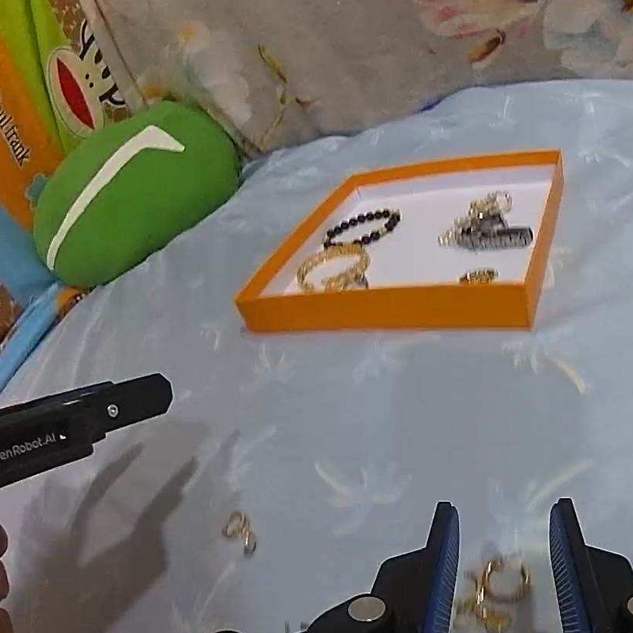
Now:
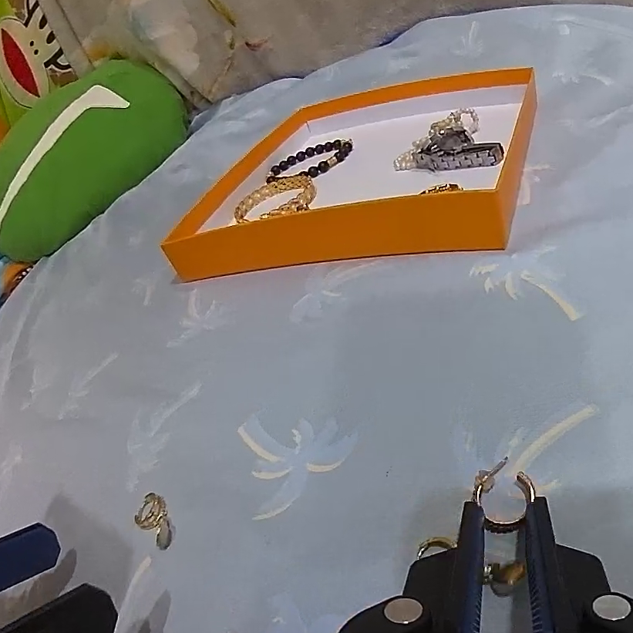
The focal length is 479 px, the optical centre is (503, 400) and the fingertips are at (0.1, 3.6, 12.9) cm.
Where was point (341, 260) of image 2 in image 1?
[394, 329]
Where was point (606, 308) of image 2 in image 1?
[610, 382]
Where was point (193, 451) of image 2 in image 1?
[274, 481]
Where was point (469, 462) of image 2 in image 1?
[499, 502]
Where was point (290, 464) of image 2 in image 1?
[358, 497]
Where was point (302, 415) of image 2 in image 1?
[367, 458]
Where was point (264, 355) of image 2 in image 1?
[332, 407]
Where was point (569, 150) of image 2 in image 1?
[589, 233]
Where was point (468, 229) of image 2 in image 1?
[501, 311]
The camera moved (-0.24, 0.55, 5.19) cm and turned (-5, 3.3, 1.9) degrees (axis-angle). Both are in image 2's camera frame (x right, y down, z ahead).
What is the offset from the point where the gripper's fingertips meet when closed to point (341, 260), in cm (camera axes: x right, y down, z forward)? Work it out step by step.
Match in image 1: (394, 329)
Lens distortion: too large to triangulate
Estimated depth ~ 22.3 cm
Right of the camera ~ -8.1 cm
Down from the camera ~ -7.0 cm
Offset = (right, down, depth) - fingertips = (-8.1, -7.0, 22.3) - (0.1, 3.6, 12.9) = (-8.2, -10.6, 9.4) cm
If I closed now, would that point be between the fingertips? no
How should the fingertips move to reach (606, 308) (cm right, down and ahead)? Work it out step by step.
Match in image 1: (610, 382)
Lens distortion: too large to triangulate
Estimated depth ~ 17.8 cm
Right of the camera = (x - centre x) * depth / focal length = (606 - 503) * 17.8 / 479 = 3.8 cm
Down from the camera = (y - centre y) * depth / focal length = (308 - 400) * 17.8 / 479 = -3.4 cm
Offset = (right, down, depth) - fingertips = (3.8, -3.4, 17.8) - (0.1, 3.6, 12.9) = (3.7, -7.0, 4.9) cm
If I closed now, would that point be between the fingertips? no
